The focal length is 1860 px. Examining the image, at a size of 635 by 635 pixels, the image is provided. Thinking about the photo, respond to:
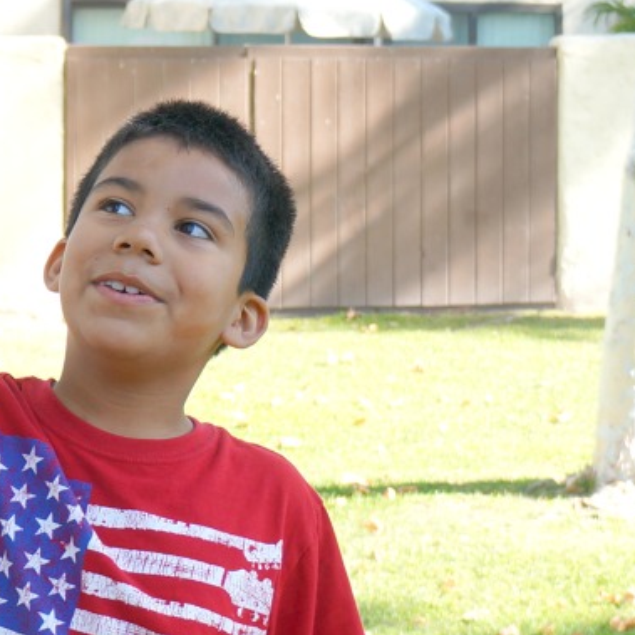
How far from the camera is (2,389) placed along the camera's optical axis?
2102 millimetres

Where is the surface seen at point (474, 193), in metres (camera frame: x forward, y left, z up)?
(13.17, -1.12, 0.88)

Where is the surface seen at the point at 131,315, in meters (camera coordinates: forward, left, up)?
(2.12, 0.21, 0.00)

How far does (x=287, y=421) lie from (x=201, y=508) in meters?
6.66

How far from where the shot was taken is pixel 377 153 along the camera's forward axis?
13.0 metres

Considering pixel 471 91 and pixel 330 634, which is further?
pixel 471 91

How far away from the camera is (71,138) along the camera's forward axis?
12566mm

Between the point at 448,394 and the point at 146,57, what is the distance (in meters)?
4.22

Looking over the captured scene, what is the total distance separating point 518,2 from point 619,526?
9575 millimetres

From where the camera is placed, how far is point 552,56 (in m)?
13.2

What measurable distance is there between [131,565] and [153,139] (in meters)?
0.54

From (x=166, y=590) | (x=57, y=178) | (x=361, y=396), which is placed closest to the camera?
(x=166, y=590)

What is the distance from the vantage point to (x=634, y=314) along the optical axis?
7.01 metres

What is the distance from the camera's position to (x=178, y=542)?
205 cm

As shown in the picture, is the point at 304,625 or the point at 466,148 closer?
the point at 304,625

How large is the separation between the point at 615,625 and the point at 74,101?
7877mm

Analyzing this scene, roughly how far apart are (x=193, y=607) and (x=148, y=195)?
488mm

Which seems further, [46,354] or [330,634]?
[46,354]

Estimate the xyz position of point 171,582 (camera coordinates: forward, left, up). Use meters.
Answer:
(2.03, 0.16, -0.29)

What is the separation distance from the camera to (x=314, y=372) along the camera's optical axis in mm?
10160

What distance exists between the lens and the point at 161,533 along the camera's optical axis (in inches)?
80.6

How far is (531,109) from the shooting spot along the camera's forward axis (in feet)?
43.2

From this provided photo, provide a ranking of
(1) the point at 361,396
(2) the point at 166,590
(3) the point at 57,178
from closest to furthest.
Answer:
(2) the point at 166,590 < (1) the point at 361,396 < (3) the point at 57,178
